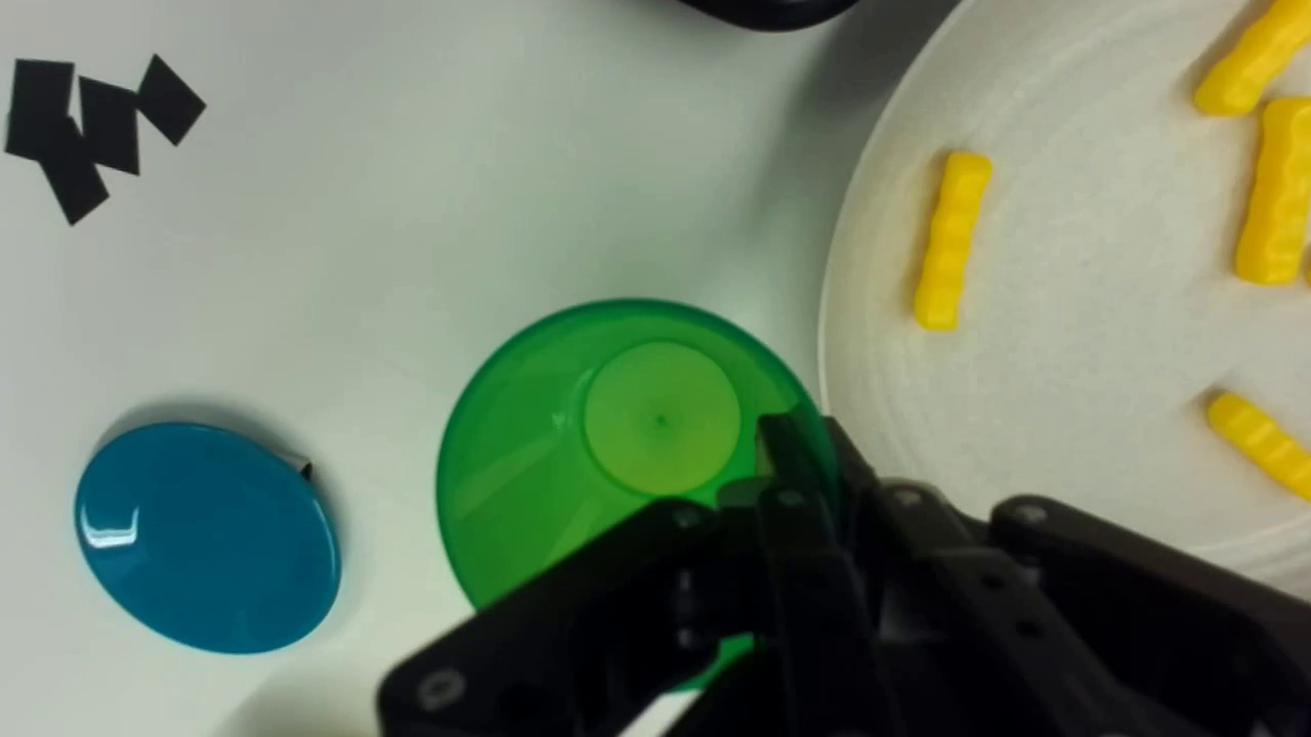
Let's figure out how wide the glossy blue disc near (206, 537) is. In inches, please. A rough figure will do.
roughly 4in
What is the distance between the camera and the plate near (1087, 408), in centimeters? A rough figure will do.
Approximately 25cm.
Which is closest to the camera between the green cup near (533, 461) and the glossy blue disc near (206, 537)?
I'd say the green cup.
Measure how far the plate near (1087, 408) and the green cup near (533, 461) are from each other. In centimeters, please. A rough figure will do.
Approximately 19cm.
